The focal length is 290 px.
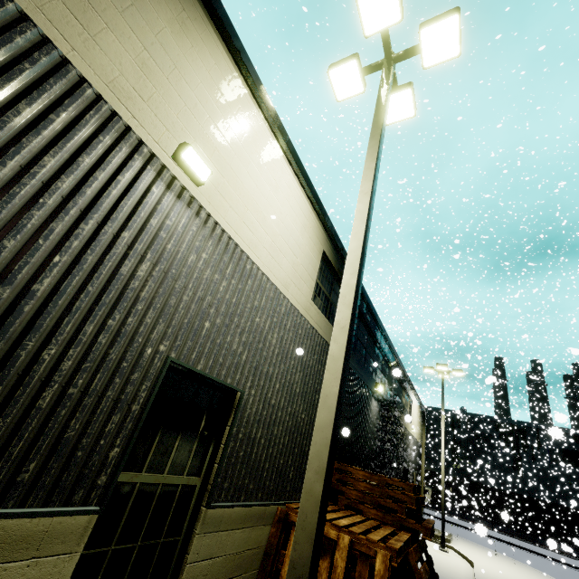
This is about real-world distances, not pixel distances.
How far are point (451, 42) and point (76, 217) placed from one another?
6732 mm

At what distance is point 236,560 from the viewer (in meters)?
4.34

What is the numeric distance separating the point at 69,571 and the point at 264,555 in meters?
3.37

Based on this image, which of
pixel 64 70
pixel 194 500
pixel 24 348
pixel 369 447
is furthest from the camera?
pixel 369 447

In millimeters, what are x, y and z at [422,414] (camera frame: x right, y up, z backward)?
(10854, -10191, -23547)

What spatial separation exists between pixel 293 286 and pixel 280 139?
290cm

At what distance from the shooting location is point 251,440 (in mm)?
4711

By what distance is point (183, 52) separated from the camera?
12.3ft

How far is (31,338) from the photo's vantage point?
2354mm

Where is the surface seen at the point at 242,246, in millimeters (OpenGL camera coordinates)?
(-753, 695, -4680)

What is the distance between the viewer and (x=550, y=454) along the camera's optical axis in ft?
150

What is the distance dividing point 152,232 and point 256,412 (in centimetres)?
329

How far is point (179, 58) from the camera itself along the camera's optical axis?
371 centimetres

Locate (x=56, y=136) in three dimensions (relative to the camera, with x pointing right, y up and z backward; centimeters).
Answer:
(-205, 135, -254)

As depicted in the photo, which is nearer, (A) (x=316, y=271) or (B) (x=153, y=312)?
(B) (x=153, y=312)

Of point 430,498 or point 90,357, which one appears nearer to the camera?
point 90,357

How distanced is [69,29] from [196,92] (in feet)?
4.99

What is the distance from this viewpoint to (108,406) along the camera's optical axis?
2.84m

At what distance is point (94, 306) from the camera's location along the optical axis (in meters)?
2.77

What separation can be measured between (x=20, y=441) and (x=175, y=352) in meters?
1.51

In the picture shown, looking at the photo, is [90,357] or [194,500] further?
[194,500]

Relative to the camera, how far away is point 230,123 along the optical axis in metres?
4.50

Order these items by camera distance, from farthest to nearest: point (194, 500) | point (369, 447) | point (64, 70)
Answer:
1. point (369, 447)
2. point (194, 500)
3. point (64, 70)
